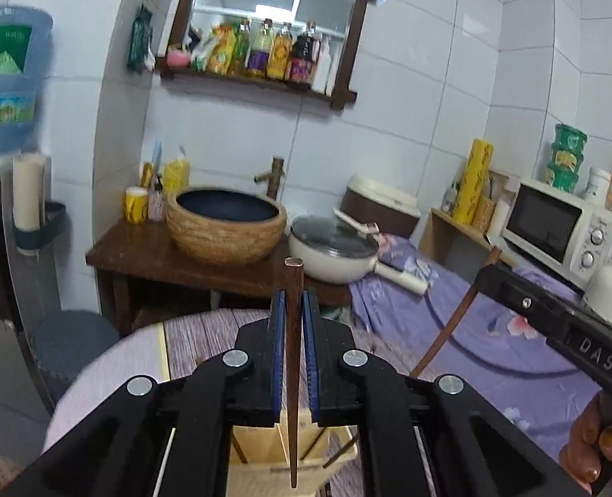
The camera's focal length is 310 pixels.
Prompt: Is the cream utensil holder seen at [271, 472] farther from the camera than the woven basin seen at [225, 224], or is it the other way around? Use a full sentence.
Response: Comparing how far the cream utensil holder seen at [271, 472] and the woven basin seen at [225, 224] are from the camera, the farther is the woven basin.

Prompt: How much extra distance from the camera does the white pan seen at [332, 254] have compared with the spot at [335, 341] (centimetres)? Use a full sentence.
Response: In this image, the white pan seen at [332, 254] is behind the spot at [335, 341] by roughly 78.7cm.

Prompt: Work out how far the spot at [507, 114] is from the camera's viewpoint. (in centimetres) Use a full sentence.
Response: The photo places the spot at [507, 114] at a depth of 111.9cm.

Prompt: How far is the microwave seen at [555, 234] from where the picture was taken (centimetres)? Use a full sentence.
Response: The camera sees the microwave seen at [555, 234] at a depth of 80.5cm.

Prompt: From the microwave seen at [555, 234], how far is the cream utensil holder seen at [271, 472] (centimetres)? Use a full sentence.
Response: Taking depth into account, the microwave seen at [555, 234] and the cream utensil holder seen at [271, 472] are 106.4cm apart.

